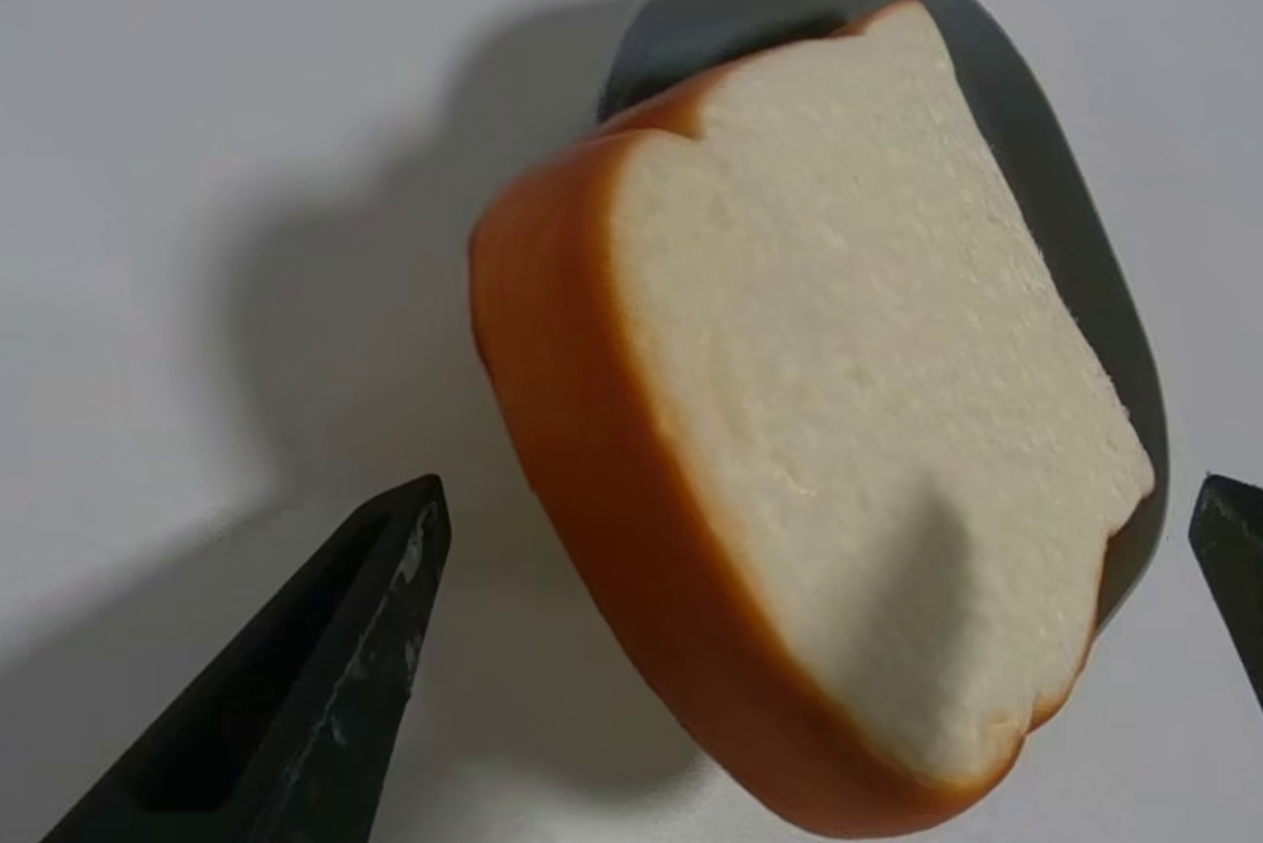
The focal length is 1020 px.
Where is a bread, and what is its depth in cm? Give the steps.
Position in the image: (838, 465)
Endpoints: (656, 98), (993, 785)
Span in pixels = √((993 − 656)² + (785 − 98)²) = 765 px
Physical span ≈ 9.3 cm
Distance = focal length × physical span ÷ span in pixels = 1020 × 9.3 ÷ 765 = 12.4 cm
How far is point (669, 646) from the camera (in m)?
0.110
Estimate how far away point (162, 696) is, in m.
0.113
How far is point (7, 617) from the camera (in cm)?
10.6
